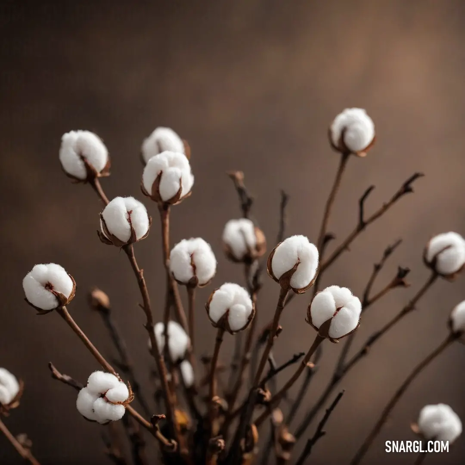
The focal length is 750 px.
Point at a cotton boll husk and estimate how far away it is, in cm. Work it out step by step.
Pixel: (291, 259)
Endpoints: (287, 238), (304, 289)
Size in pixels = √((304 − 287)² + (289 − 238)²) = 54 px
Actual size ≈ 4.0 cm
Depth = focal length × actual size ÷ size in pixels = 750 × 4.0 ÷ 54 = 55.6 cm
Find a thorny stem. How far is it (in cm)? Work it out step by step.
Pixel: (152, 334)
Endpoints: (129, 243), (175, 433)
Size in pixels = √((175 − 129)² + (433 − 243)²) = 195 px
Actual size ≈ 16.6 cm
Depth = focal length × actual size ÷ size in pixels = 750 × 16.6 ÷ 195 = 63.8 cm
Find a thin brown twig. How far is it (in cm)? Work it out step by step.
Pixel: (361, 354)
Endpoints: (296, 437), (435, 274)
Size in pixels = √((435 − 296)² + (437 − 274)²) = 214 px
Actual size ≈ 21.2 cm
Depth = focal length × actual size ÷ size in pixels = 750 × 21.2 ÷ 214 = 74.3 cm
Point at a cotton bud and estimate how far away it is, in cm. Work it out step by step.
Pixel: (335, 313)
Endpoints: (315, 329), (354, 296)
Size in pixels = √((354 − 315)² + (329 − 296)²) = 51 px
Actual size ≈ 3.9 cm
Depth = focal length × actual size ÷ size in pixels = 750 × 3.9 ÷ 51 = 57.4 cm
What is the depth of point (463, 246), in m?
0.707
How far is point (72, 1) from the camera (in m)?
0.997
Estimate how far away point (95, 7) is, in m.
1.004
